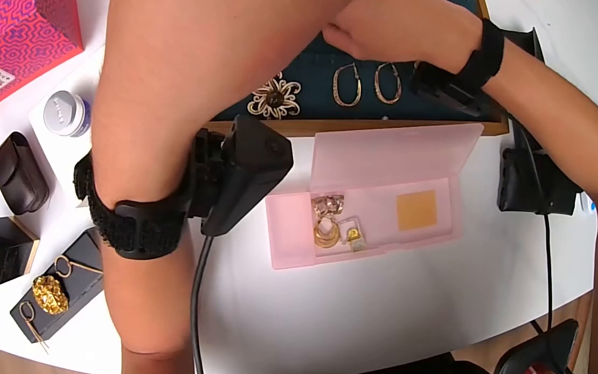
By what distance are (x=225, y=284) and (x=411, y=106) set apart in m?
0.27

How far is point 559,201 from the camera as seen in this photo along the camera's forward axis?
14.27 inches

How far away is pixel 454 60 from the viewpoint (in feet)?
0.72

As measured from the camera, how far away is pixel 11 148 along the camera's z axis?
24.2 centimetres

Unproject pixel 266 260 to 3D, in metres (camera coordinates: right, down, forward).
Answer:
(-0.032, 0.073, 0.325)

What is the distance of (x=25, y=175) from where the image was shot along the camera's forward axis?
0.25m

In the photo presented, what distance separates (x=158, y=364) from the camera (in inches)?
8.44

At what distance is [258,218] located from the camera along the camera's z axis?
0.33 m

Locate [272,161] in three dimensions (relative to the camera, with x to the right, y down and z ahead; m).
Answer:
(-0.012, -0.012, 0.151)

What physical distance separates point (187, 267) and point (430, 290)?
0.28 meters

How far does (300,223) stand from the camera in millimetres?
313

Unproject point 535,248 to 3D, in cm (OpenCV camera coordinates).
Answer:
(33.2, 9.3, 37.7)

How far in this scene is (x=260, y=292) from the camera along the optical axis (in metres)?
0.32

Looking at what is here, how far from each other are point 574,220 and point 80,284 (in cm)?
64.2

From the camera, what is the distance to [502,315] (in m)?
0.36
